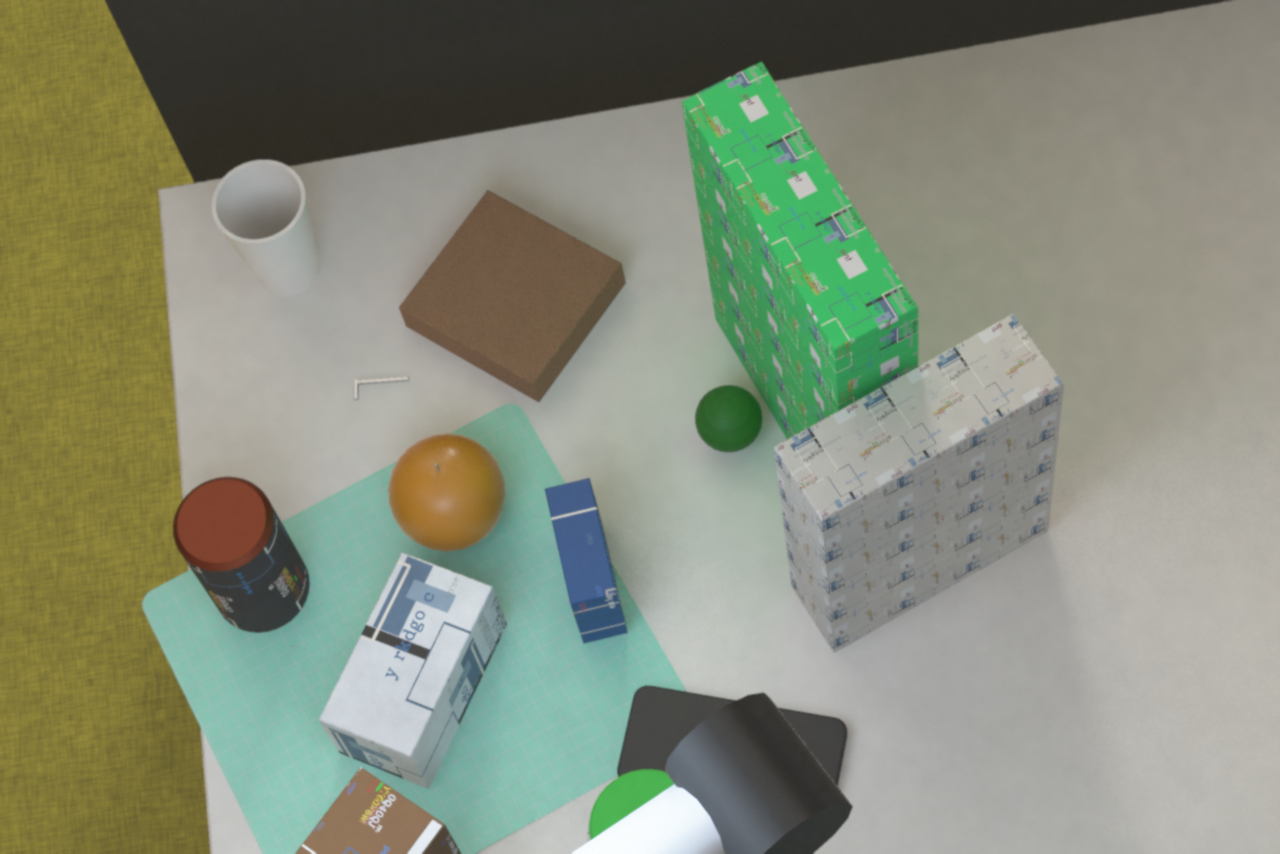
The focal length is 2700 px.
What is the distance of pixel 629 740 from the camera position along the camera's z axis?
177.0 centimetres

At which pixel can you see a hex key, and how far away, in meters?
[375,381], 1.904 meters

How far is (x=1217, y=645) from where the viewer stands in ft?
5.801

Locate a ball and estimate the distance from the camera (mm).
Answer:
(728,418), 1821 mm

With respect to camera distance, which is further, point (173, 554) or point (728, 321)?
point (173, 554)

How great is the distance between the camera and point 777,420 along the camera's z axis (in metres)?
1.857

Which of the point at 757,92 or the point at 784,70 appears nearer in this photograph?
the point at 757,92

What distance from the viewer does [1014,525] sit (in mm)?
1767

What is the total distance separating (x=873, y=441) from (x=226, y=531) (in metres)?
0.429

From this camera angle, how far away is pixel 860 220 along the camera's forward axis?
1.590 meters

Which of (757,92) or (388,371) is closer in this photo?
(757,92)

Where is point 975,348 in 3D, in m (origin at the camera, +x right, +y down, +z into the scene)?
(0.201, -0.047, 1.619)

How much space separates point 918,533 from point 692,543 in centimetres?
20.3

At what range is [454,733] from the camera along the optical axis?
5.871 feet

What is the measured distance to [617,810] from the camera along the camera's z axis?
1.656 m

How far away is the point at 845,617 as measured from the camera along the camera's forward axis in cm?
174.4

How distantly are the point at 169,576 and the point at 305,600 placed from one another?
753 millimetres

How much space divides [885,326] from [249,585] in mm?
469

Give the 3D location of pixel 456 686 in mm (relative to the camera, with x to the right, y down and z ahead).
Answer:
(-119, 169, 1757)
